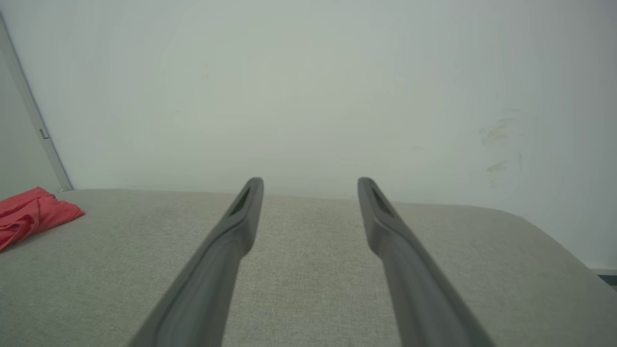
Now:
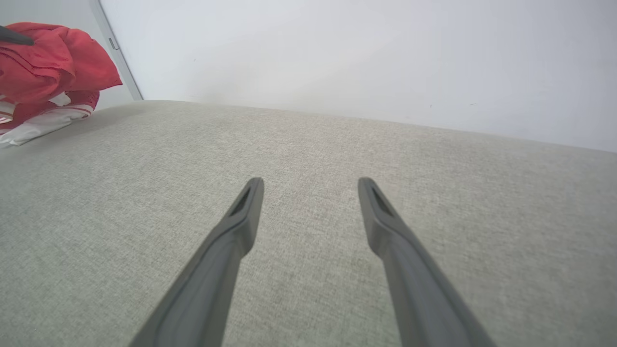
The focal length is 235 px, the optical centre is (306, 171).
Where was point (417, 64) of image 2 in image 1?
[309, 153]
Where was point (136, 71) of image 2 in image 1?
[66, 158]
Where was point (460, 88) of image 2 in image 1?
[339, 167]
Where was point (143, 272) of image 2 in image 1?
[128, 323]
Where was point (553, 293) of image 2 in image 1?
[346, 289]
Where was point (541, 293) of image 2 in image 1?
[341, 290]
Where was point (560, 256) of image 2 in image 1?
[356, 270]
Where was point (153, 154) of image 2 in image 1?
[112, 245]
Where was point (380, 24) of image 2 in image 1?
[281, 128]
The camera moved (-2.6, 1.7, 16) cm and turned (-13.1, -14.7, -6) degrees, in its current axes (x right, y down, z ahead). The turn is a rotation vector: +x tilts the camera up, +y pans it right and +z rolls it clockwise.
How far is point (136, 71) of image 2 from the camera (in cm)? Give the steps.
Same point in image 1: (66, 158)
Lens distortion: too large to triangulate
Depth by eye ~ 78.9 cm
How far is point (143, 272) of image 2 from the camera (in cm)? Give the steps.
Same point in image 1: (128, 323)
Lens distortion: too large to triangulate
Depth by eye ~ 14.8 cm
